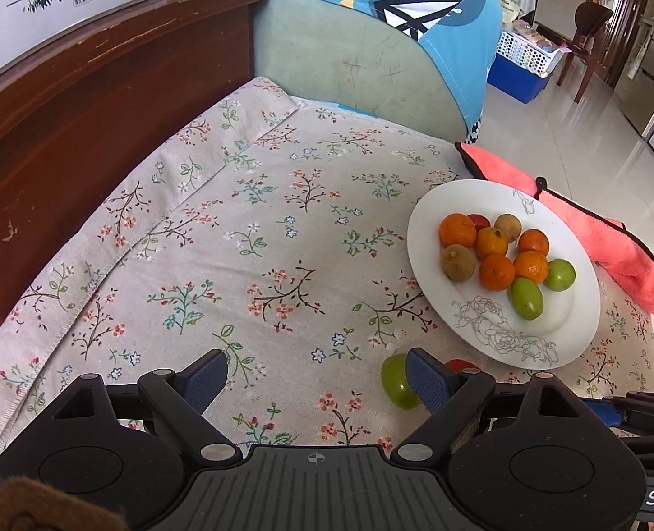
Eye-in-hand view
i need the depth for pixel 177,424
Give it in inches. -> Around 2.6 inches.
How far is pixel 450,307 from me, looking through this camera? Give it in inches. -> Around 9.3 inches.
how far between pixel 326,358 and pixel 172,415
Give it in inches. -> Around 6.0 inches.
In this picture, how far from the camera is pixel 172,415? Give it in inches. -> Around 2.8 inches.
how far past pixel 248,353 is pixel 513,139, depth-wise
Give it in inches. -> Around 35.0 inches.
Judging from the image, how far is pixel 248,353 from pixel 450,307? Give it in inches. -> Around 5.8 inches.
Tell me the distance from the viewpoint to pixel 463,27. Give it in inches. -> Around 11.4 inches.
